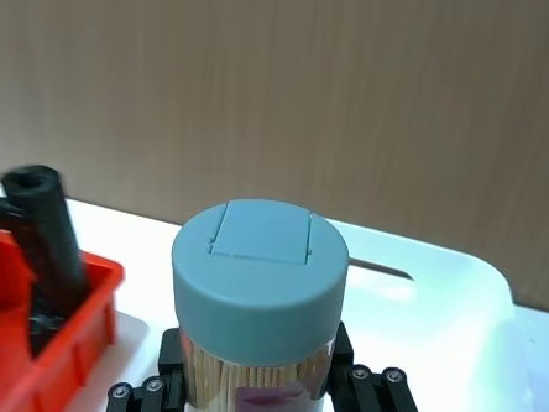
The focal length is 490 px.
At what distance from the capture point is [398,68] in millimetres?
445

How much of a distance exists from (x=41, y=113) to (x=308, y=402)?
54.9cm

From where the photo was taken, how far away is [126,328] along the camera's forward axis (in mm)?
437

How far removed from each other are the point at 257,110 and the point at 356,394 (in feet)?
1.291

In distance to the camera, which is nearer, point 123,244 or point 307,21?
point 307,21

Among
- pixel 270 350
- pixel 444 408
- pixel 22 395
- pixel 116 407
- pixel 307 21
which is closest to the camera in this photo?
pixel 270 350

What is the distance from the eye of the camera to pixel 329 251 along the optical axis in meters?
0.125

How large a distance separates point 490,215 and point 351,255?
171 mm

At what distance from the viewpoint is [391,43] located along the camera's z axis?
436 mm

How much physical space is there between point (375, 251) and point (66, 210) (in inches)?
9.44

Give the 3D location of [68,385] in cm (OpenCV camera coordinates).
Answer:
(-15.2, 13.3, 35.3)

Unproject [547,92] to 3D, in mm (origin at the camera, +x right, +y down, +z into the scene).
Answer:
(231, -97, 424)

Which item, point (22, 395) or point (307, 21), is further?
point (307, 21)

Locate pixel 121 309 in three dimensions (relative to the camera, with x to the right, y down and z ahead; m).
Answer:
(-0.145, 0.098, 0.456)

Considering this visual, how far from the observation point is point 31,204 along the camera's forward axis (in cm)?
30.8

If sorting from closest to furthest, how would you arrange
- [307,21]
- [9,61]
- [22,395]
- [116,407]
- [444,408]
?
[116,407], [22,395], [444,408], [307,21], [9,61]

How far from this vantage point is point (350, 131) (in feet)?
1.590

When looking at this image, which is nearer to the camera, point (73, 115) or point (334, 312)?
point (334, 312)

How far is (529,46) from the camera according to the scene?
16.18 inches

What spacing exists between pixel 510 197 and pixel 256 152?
0.252 m

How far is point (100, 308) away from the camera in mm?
363

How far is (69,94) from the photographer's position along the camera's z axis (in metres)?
0.544

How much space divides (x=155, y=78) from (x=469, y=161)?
1.072 ft
